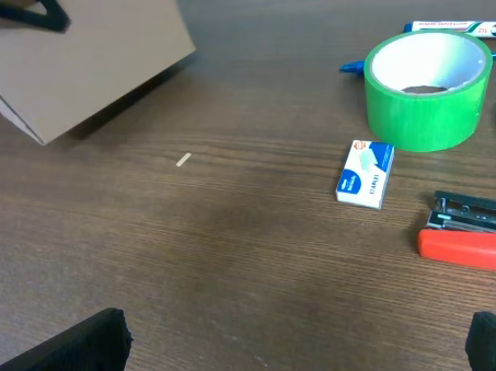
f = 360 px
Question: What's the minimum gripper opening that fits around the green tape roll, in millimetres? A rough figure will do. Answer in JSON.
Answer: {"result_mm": 83}

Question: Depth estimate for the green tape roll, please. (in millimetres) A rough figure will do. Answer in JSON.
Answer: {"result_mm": 252}

